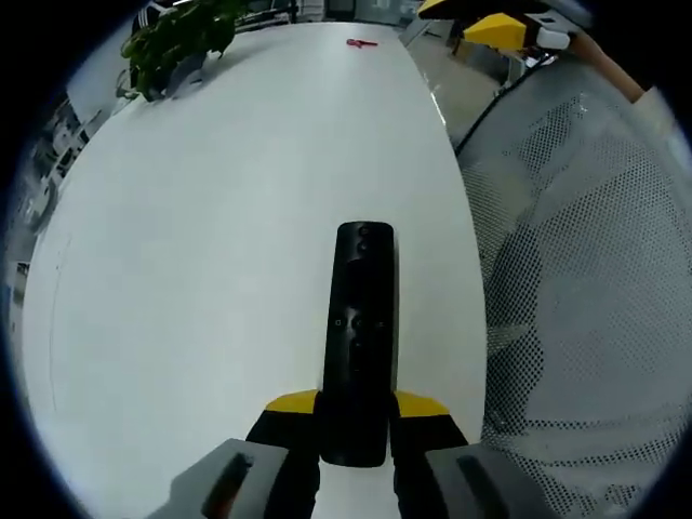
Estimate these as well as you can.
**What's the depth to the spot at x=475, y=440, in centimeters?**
~12.1 cm

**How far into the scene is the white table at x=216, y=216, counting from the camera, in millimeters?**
~160 mm

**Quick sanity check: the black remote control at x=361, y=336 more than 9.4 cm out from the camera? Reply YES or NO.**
YES

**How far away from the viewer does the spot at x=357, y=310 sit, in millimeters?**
~124 mm

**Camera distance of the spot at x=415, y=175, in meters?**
~0.192 m

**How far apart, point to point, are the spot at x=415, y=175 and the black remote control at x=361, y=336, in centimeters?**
~15.4 cm

